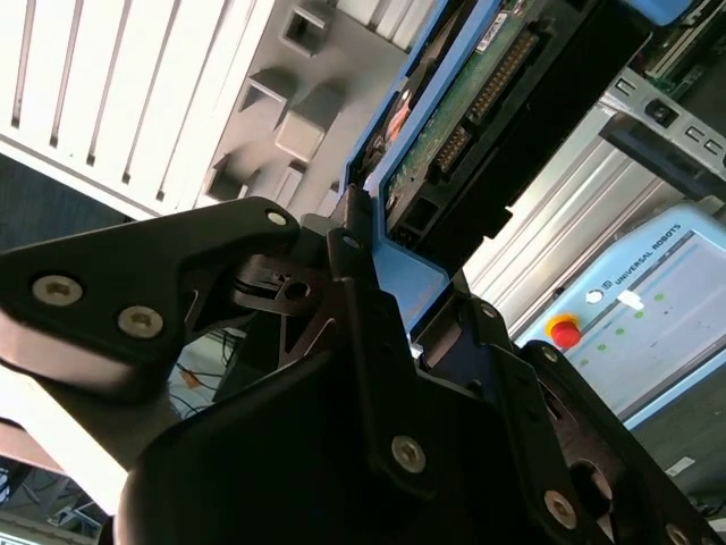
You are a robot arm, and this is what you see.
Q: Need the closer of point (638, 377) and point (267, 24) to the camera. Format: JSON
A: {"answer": "point (267, 24)"}
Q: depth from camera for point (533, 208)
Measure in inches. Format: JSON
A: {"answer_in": 18.5}
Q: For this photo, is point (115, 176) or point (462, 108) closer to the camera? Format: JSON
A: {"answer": "point (462, 108)"}
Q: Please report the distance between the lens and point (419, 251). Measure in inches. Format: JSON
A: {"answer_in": 5.3}
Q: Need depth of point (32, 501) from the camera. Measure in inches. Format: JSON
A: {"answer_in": 84.0}
